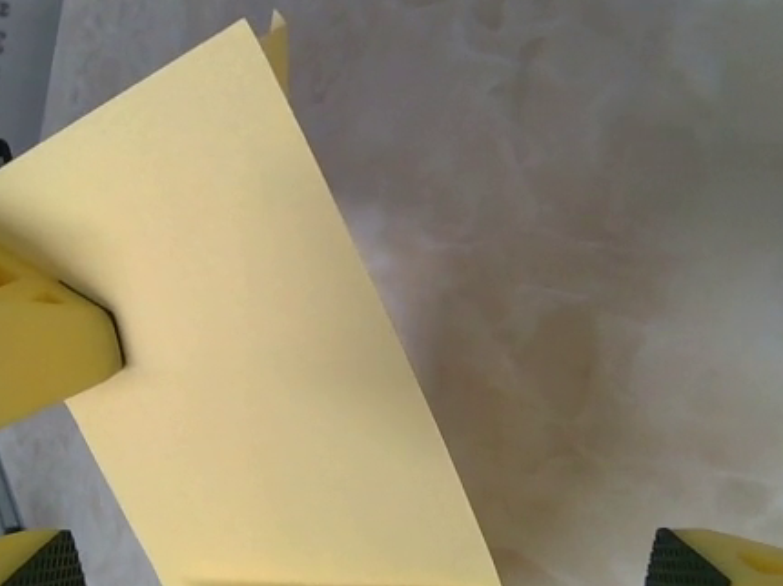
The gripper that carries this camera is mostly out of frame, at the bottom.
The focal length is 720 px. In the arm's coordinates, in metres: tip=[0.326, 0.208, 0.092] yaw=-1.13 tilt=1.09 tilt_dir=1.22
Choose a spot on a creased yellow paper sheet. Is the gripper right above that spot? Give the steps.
Creased yellow paper sheet: pixel (263, 437)
Spot straight below the gripper: (693, 528)
Offset right in the picture ≈ -0.047 m
Offset up in the picture ≈ 0.018 m
Picture right, in the arm's axes = (cos(yaw), sin(yaw)) = (cos(-1.13), sin(-1.13)) = (0.427, -0.904)
Picture up, in the arm's axes = (-sin(yaw), cos(yaw)) = (0.904, 0.427)
Move = offset right × picture right + offset up × picture up = -0.047 × (0.427, -0.904) + 0.018 × (0.904, 0.427) = (-0.004, 0.050) m
Goal = tip + move = (0.326, 0.208) + (-0.004, 0.050) = (0.322, 0.258) m
Length of the move = √((-0.004)² + 0.050²) = 0.050 m
Lined up (within 0.02 m)? 0.050 ≥ 0.02, so no
